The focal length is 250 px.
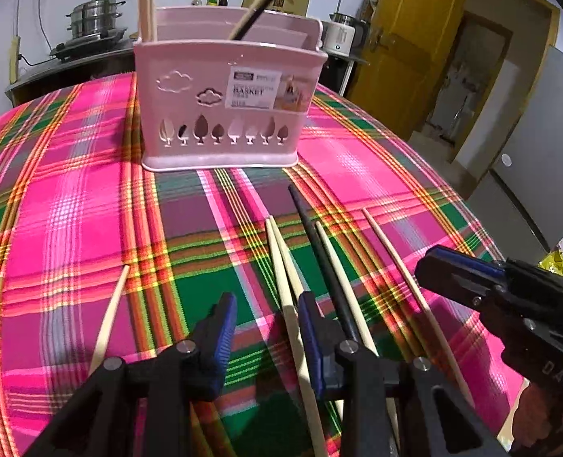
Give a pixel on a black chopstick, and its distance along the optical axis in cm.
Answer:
(321,260), 16.4 cm

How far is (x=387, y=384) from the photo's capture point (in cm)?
6.3

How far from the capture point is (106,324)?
102mm

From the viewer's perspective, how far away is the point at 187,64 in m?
0.133

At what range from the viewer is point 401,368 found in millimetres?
68

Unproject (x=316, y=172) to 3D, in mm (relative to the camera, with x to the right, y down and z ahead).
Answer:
(34, -53, 231)

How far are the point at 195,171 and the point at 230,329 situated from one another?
14.6cm

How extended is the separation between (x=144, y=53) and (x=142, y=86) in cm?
2.7

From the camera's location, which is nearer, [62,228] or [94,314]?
[94,314]

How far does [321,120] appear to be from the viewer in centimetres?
32.5

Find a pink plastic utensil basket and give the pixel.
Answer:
(225, 103)

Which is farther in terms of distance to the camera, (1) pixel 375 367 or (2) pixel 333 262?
(2) pixel 333 262

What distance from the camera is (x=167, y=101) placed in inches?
5.92

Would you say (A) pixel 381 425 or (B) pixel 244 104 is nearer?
(A) pixel 381 425

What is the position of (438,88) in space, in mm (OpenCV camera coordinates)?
(2054, -1807, 2355)

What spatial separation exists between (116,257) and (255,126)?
14.3 centimetres

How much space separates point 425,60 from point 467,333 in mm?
1914

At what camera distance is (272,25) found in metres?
0.189

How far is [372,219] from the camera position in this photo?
7.96 inches
